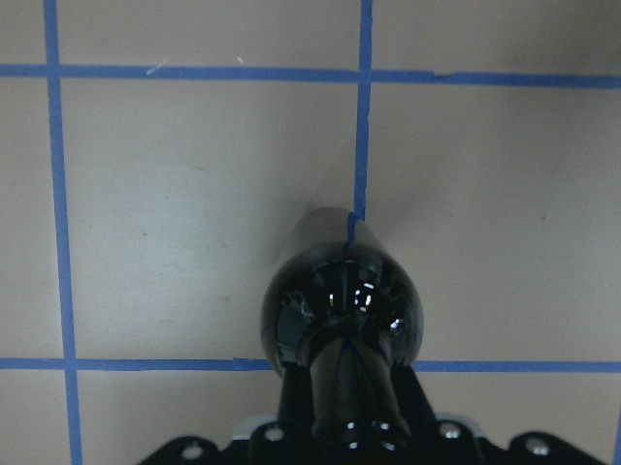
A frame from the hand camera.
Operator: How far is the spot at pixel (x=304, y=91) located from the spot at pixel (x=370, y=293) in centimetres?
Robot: around 21.3 cm
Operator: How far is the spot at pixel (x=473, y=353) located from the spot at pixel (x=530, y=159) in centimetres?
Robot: around 17.0 cm
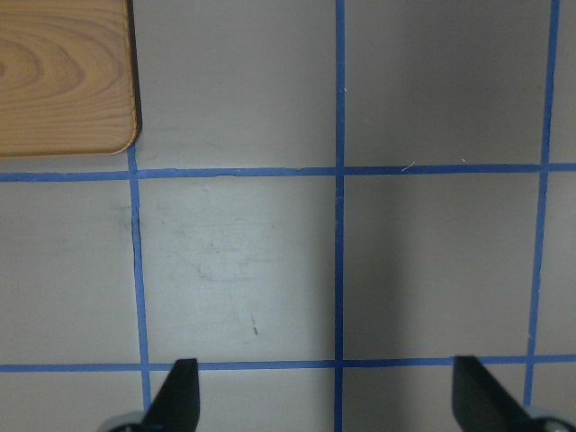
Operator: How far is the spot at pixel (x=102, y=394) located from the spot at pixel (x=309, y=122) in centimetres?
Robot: around 42.3 cm
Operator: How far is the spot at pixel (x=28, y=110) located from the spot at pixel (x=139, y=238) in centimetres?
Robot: around 19.0 cm
